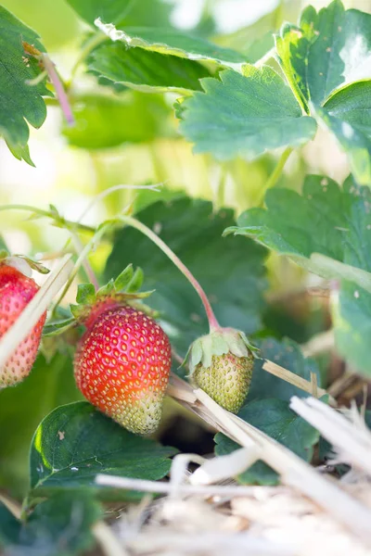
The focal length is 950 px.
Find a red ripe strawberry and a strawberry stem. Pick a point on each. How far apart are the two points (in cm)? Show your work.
Red ripe strawberry: at (124, 367), depth ≈ 26.3 cm
Strawberry stem: at (178, 264), depth ≈ 27.3 cm
Gap across the image ≈ 3.2 cm
Depth gap = 27.3 − 26.3 = 1.0 cm
Total distance = √(gap across the image² + depth gap²) = √(3.2² + 1.0²) = 3.4 cm
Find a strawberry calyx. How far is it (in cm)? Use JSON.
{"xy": [103, 301], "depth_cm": 27.9}
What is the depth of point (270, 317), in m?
0.404
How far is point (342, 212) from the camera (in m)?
0.291
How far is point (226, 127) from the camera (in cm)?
25.1
